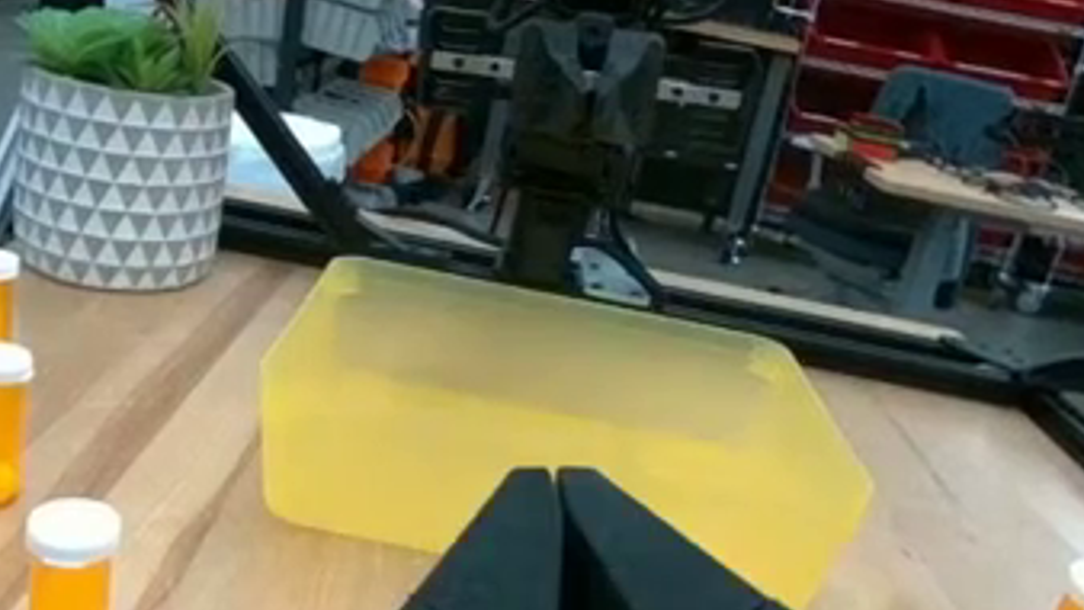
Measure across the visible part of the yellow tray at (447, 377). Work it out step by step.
Actual size ~ 24.2 cm
Opposite edges: (265, 377), (869, 498)
Apparent size = sqrt((869 - 265)**2 + (498 - 377)**2) = 616 px
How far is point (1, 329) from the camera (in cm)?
49.9
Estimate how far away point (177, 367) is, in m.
0.56
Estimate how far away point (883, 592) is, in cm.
46.9
